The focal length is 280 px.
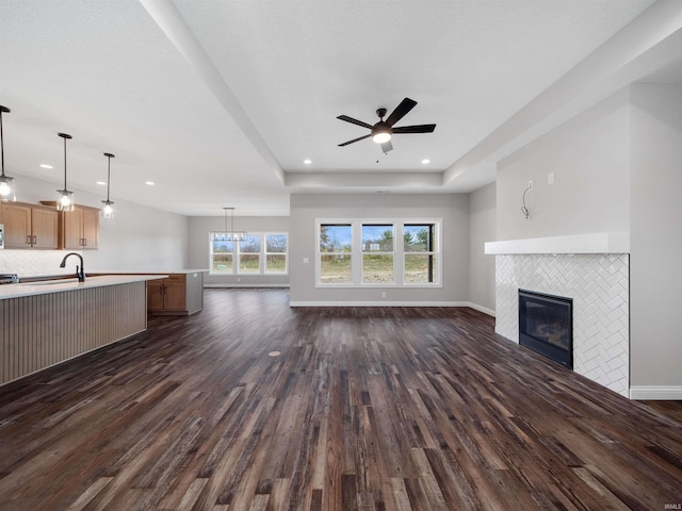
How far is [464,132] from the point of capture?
4.02 meters

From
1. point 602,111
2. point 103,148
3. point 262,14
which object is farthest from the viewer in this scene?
point 103,148

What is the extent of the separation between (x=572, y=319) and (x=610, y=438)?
147 cm

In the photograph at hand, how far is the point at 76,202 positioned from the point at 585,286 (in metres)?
9.15

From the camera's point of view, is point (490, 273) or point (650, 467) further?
point (490, 273)

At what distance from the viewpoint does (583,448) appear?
179cm

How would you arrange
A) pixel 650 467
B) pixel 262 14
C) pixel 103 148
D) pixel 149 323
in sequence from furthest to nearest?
1. pixel 149 323
2. pixel 103 148
3. pixel 262 14
4. pixel 650 467

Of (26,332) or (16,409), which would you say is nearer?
(16,409)

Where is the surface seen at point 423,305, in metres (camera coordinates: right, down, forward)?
(1.99, 1.20, 6.66)

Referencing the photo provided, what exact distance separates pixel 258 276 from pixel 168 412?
28.7ft

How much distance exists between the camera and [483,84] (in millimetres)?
2881

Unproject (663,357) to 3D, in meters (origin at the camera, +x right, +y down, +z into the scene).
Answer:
(2.82, 0.89, 2.41)

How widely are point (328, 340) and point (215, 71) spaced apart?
345 cm

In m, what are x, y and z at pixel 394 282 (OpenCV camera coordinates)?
(1.31, 0.66, 6.72)

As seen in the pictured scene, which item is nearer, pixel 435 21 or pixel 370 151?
pixel 435 21

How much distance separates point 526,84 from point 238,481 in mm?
4170

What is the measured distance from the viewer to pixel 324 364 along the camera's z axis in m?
3.14

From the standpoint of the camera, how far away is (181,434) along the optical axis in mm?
1904

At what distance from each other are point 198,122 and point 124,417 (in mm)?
2877

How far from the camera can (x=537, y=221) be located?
3562 mm

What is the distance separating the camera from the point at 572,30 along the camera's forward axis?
2182 mm

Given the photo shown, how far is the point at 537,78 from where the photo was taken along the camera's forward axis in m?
2.78

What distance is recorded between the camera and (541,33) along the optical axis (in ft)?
7.27
